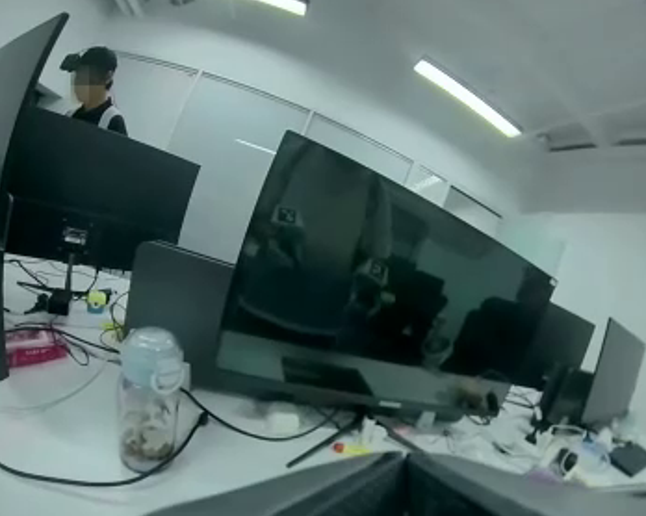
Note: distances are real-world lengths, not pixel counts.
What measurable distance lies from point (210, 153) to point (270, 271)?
112.77 inches

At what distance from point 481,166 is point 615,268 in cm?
204.8

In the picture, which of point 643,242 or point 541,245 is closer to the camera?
point 643,242

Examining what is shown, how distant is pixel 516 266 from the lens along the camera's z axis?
0.470 m

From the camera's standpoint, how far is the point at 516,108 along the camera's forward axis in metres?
2.759

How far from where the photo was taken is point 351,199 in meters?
0.410

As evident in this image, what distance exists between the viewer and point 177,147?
2.801m

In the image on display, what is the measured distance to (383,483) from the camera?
0.076 meters

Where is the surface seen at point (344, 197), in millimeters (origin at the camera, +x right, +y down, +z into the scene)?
(29, -87, 409)

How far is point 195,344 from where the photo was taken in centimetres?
51.9

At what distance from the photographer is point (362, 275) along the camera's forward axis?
1.391ft

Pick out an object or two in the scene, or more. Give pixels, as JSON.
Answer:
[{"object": "clear jar", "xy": [145, 396]}]

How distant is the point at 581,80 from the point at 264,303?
3477mm

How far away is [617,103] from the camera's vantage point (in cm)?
174.2

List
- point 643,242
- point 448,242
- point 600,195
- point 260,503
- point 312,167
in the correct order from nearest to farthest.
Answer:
point 260,503 < point 312,167 < point 448,242 < point 643,242 < point 600,195

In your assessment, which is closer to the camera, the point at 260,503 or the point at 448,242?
the point at 260,503

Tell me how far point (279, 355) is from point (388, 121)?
127.50 inches

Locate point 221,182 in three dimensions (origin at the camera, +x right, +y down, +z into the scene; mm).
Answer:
(-1008, -750, 2861)
